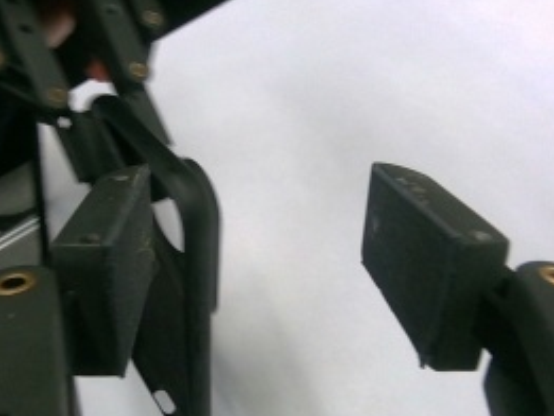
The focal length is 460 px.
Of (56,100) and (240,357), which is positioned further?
(240,357)

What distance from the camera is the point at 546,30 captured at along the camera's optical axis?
370mm

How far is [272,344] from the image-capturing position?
289 millimetres

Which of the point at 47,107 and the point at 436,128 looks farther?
the point at 436,128

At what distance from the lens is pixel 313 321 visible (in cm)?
29.0

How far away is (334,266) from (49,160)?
31.1cm

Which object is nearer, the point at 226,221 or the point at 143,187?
the point at 143,187

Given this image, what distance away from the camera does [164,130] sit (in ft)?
0.576

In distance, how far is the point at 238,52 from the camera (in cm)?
45.8

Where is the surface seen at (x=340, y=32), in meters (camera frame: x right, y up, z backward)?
(0.057, 0.161, -0.432)

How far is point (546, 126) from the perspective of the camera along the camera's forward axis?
0.326m

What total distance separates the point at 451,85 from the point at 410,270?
12.22 inches

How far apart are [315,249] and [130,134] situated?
19.0 centimetres

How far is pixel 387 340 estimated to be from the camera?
0.274 metres

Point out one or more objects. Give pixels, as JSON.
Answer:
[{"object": "case", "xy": [187, 306]}]

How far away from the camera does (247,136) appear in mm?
391

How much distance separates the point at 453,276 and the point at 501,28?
0.370 meters

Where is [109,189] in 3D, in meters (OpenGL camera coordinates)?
(-0.034, 0.004, -0.091)
